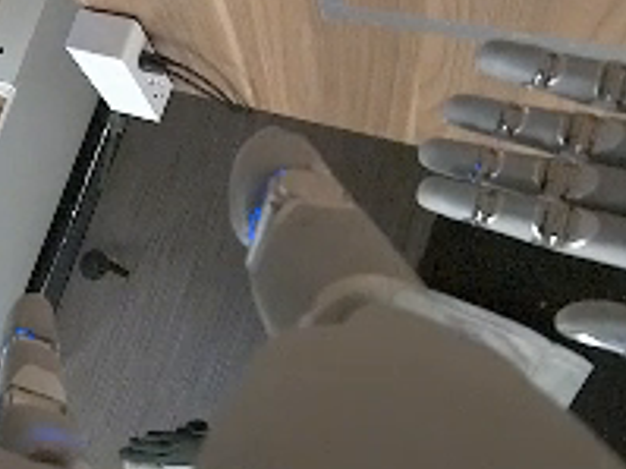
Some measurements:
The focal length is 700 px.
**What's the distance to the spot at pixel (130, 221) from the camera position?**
Roughly 2.057 meters from the viewpoint.

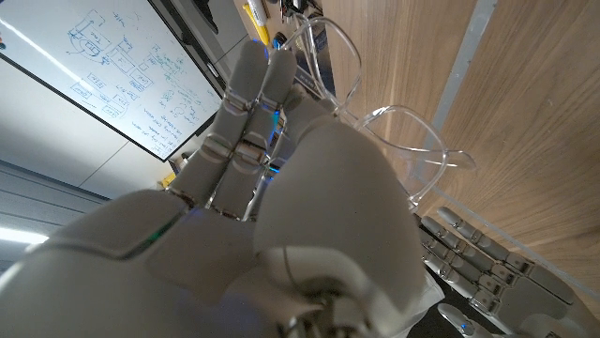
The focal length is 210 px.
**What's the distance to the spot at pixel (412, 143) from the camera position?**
Roughly 0.488 meters from the viewpoint.

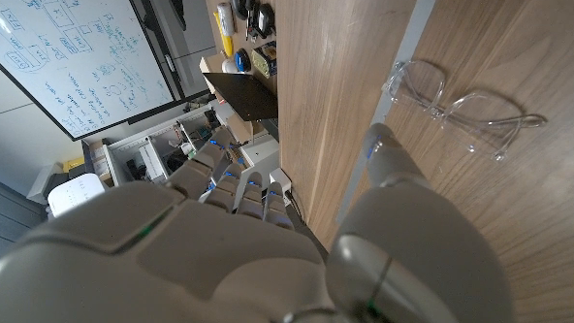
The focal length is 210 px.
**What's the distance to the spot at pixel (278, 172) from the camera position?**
Roughly 0.756 meters from the viewpoint.

